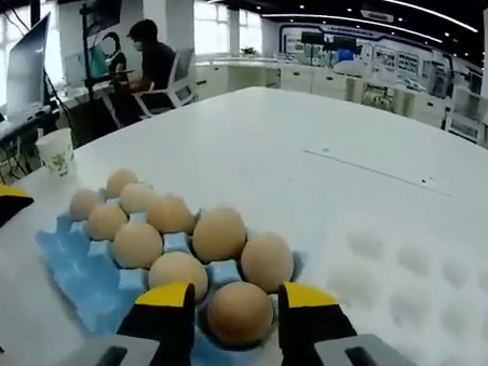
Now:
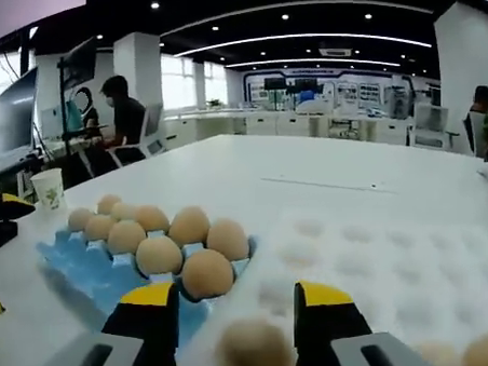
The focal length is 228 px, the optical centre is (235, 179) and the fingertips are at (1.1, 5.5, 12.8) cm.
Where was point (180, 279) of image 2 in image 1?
[204, 310]
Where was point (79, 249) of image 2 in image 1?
[82, 247]
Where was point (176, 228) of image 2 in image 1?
[203, 236]
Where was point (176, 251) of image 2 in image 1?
[201, 272]
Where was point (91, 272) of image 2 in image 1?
[96, 281]
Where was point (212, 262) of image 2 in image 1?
[247, 300]
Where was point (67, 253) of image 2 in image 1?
[70, 247]
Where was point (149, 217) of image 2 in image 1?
[168, 213]
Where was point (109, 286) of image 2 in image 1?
[115, 309]
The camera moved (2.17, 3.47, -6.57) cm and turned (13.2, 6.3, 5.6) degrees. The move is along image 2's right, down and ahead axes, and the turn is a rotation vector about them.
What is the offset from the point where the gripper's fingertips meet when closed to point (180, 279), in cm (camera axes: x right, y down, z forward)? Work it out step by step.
Same point in image 1: (204, 310)
Lens distortion: too large to triangulate
Depth ~ 16.5 cm
Right of the camera ~ -4.4 cm
Down from the camera ~ 7.9 cm
From the fingertips = (right, down, depth) - fingertips = (-4.4, 7.9, 16.5) - (1.1, 5.5, 12.8) = (-5.5, 2.4, 3.7) cm
Would the fingertips close on that exact spot? no
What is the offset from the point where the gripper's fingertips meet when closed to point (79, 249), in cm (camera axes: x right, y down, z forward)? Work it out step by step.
Same point in image 1: (82, 247)
Lens distortion: large, but it has little effect on this depth
Corrected for the turn = (82, 247) rotated by (-13.2, -6.3, -5.6) degrees = (33, 340)
Parallax in y = 340 - 249 = 91 px
Pixels from centre = 340 - 179 = 161 px
Depth = (focal length * move down - pixels from centre * move ahead) / parallax = (228 * 3.47 - 161 * (-6.57)) / 91 = (791.16 - (-1057.77)) / 91 = 1848.93 / 91 = 20.3 cm
Right of the camera ~ -17.6 cm
Down from the camera ~ 7.9 cm
From the fingertips = (right, down, depth) - fingertips = (-17.6, 7.9, 20.3) - (1.1, 5.5, 12.8) = (-18.7, 2.4, 7.5) cm
Would the fingertips close on that exact spot? no
